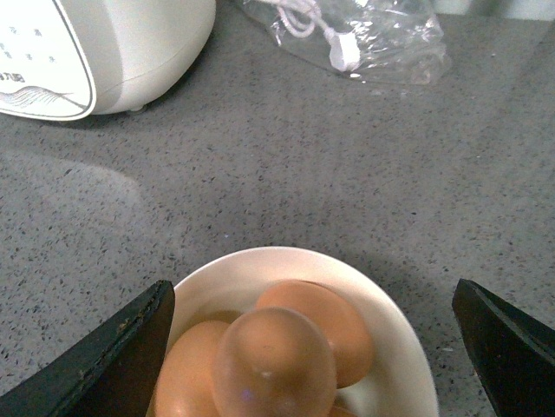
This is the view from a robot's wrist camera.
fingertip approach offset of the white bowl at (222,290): 0.043 metres
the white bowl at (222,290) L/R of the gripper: left
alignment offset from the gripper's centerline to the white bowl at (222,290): left by 0.034 metres, down by 0.040 metres
